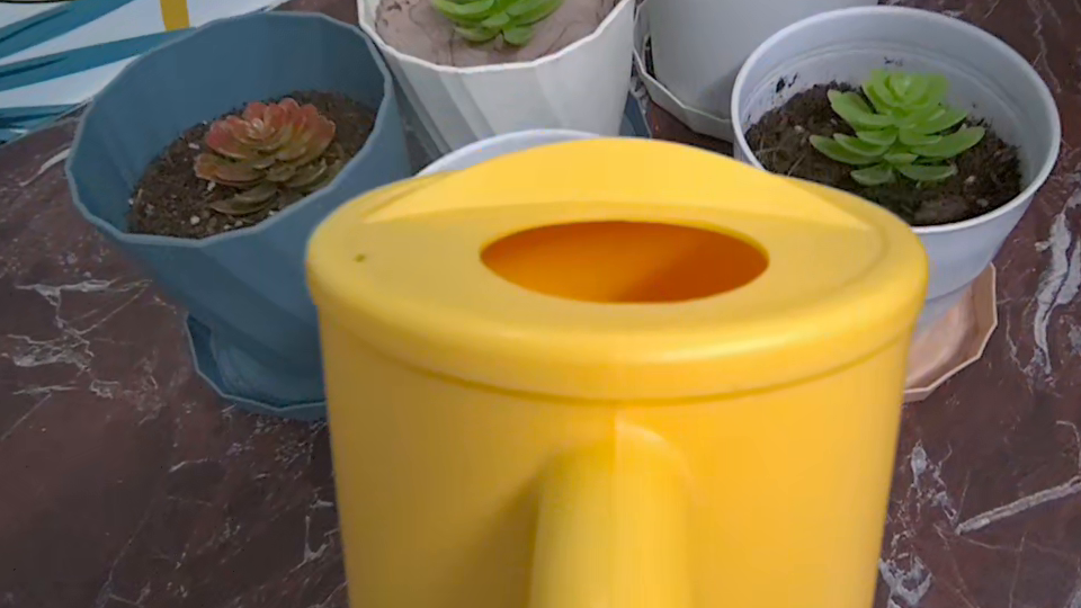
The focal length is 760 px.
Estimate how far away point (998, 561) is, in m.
0.331
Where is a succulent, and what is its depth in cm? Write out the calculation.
Location: (912, 134)
Opposite edges: (851, 90), (952, 173)
Span in the image = √((952 - 851)² + (173 - 90)²) = 131 px
Physical span ≈ 5.8 cm
Depth = focal length · physical span / span in the image = 760 · 5.8 / 131 = 33.6 cm
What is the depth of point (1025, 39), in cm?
51.7
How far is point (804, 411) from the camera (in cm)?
8.8
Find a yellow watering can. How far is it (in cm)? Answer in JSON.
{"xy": [619, 322], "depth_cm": 8.3}
